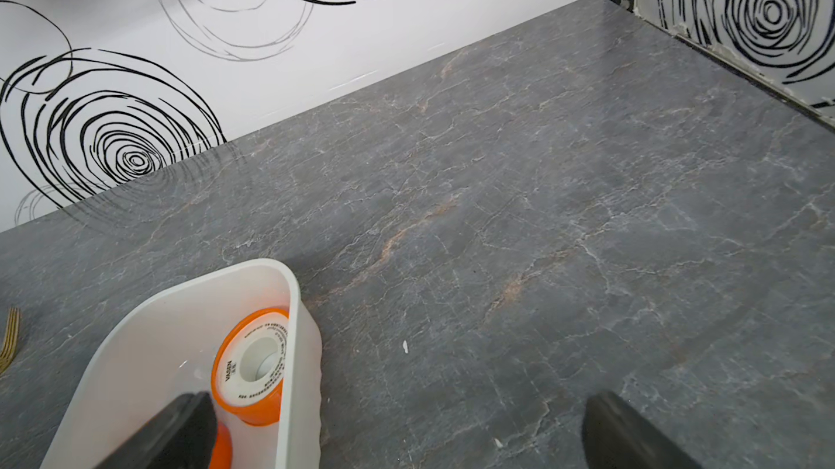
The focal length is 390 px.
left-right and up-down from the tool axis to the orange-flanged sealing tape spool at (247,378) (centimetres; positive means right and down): [-10.8, 14.8]
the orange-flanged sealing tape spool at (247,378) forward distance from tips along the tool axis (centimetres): 12.9
